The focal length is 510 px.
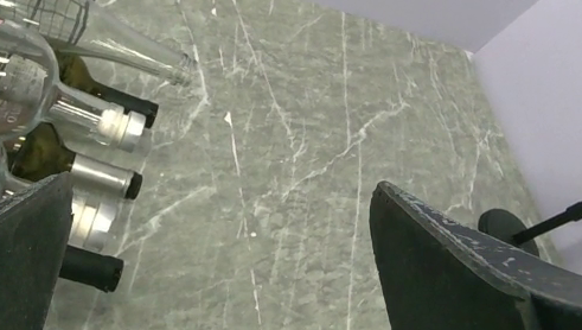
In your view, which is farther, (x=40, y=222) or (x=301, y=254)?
(x=301, y=254)

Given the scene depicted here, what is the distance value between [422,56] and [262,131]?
46.8 cm

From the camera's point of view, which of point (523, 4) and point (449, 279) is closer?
point (449, 279)

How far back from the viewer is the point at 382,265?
0.141 metres

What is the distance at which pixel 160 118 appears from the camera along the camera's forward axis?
620mm

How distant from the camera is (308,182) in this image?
2.294 ft

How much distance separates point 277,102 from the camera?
744mm

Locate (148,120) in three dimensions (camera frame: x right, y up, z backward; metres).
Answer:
(-0.156, 0.049, -0.545)

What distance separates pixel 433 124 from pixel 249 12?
14.85 inches

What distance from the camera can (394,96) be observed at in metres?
0.903

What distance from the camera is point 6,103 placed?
34.7 cm

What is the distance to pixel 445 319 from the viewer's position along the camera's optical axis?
0.101m

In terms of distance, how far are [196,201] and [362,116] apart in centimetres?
34.7

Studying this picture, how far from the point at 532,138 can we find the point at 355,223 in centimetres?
50.8

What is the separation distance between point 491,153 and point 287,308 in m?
0.563

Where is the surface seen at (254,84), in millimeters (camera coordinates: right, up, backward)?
(-54, 116, -734)

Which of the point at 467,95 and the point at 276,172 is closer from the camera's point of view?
the point at 276,172

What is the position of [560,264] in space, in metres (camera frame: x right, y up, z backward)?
(0.453, -0.166, -0.925)

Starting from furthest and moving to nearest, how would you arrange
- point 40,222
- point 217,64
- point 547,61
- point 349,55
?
point 547,61, point 349,55, point 217,64, point 40,222

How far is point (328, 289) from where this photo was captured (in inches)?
24.94

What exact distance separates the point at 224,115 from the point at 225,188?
0.109 meters

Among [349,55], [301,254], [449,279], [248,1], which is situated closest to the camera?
[449,279]

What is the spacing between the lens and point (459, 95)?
1023mm
